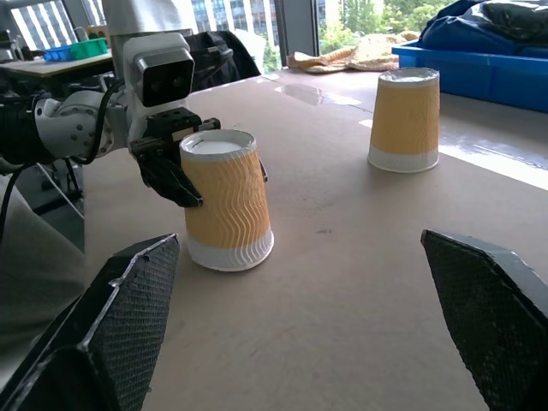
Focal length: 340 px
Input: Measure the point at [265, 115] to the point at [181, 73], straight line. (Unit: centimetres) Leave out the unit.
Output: 29.6
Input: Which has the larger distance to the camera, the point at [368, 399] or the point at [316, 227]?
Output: point at [316, 227]
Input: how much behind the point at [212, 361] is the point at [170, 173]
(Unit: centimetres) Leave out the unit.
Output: 5.1
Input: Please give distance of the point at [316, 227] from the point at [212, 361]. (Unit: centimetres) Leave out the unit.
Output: 13.4
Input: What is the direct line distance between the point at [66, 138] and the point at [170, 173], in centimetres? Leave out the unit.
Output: 15.9
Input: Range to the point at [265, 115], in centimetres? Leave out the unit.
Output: 54.0
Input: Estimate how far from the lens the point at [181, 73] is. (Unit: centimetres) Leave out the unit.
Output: 25.4
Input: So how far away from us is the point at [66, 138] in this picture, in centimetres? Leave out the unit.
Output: 32.7
